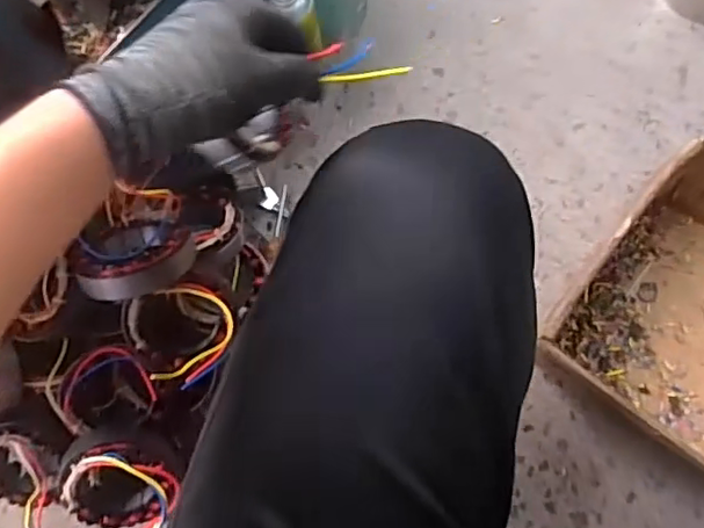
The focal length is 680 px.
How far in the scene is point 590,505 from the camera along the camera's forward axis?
2.610 ft

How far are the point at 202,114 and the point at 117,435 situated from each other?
1.658ft

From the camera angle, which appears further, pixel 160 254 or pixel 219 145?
pixel 160 254

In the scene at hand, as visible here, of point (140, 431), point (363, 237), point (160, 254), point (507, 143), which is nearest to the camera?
point (363, 237)

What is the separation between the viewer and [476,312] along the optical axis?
371 mm

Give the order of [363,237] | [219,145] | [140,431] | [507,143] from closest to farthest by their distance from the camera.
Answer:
[363,237] → [219,145] → [140,431] → [507,143]

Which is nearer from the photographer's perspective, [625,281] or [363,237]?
[363,237]

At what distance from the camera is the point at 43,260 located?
1.161ft

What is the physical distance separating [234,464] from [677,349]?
24.21 inches

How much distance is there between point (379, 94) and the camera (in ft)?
2.958

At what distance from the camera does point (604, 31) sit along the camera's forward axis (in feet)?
2.964

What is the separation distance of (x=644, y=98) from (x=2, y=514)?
3.127ft

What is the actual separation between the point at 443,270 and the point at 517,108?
0.586 m

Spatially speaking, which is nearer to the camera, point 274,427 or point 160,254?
point 274,427

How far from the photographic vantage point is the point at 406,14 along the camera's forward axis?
0.919 metres

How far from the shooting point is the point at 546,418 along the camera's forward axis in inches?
31.95

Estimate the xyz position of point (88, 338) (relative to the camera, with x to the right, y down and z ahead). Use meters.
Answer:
(-0.286, 0.079, 0.758)

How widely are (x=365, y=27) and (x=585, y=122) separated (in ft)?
1.065

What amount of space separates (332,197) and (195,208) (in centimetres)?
45.4

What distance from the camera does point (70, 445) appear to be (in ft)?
2.451

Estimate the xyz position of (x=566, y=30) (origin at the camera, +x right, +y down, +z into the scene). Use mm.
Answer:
(297, -322, 904)

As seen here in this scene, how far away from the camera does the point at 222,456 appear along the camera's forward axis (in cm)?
41.1

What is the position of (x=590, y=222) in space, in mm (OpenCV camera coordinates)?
(304, -54, 845)
